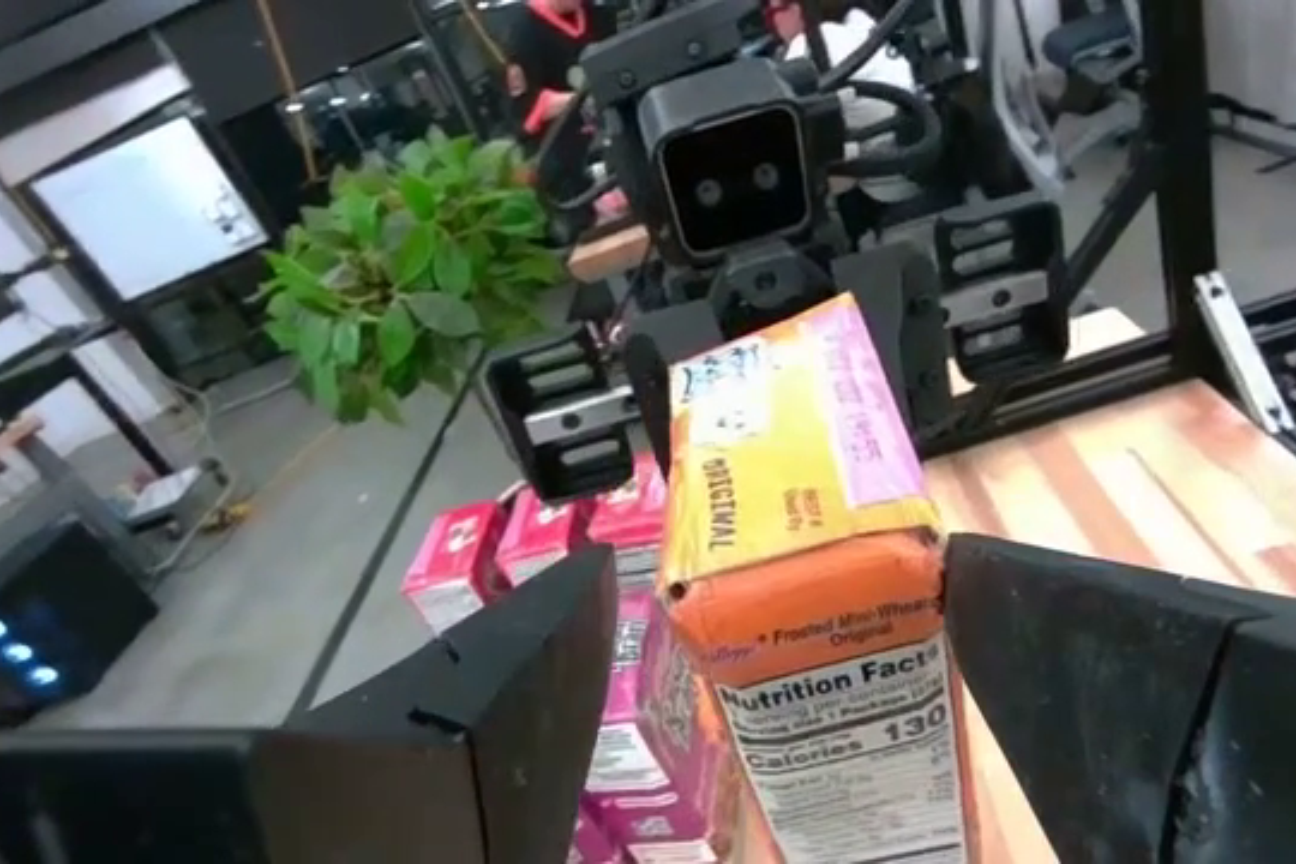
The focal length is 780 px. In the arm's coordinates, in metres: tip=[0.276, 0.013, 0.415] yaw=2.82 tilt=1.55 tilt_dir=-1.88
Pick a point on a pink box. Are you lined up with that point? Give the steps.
Pink box: pixel (546, 529)
Going straight down, the gripper lands at: (772, 574)
Gap right in the picture ≈ -0.138 m
Gap up in the picture ≈ 0.284 m
Picture right, in the arm's axes = (cos(yaw), sin(yaw)) = (cos(2.82), sin(2.82)) = (-0.949, 0.316)
Picture up, in the arm's axes = (-sin(yaw), cos(yaw)) = (-0.316, -0.949)
Move = gap right × picture right + gap up × picture up = -0.138 × (-0.949, 0.316) + 0.284 × (-0.316, -0.949) = (0.041, -0.313) m
Goal = tip + move = (0.276, 0.013) + (0.041, -0.313) = (0.317, -0.300) m
Length of the move = √(0.041² + (-0.313)²) = 0.316 m
Lined up (within 0.02 m)? 0.316 ≥ 0.02, so no
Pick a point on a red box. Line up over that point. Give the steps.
Red box: pixel (627, 514)
Going straight down, the gripper lands at: (772, 574)
Gap right in the picture ≈ -0.091 m
Gap up in the picture ≈ 0.277 m
Picture right, in the arm's axes = (cos(yaw), sin(yaw)) = (cos(2.82), sin(2.82)) = (-0.949, 0.316)
Picture up, in the arm's axes = (-sin(yaw), cos(yaw)) = (-0.316, -0.949)
Move = gap right × picture right + gap up × picture up = -0.091 × (-0.949, 0.316) + 0.277 × (-0.316, -0.949) = (-0.001, -0.292) m
Goal = tip + move = (0.276, 0.013) + (-0.001, -0.292) = (0.275, -0.279) m
Length of the move = √((-0.001)² + (-0.292)²) = 0.292 m
Lined up already (within 0.02 m)? 0.292 ≥ 0.02, so no
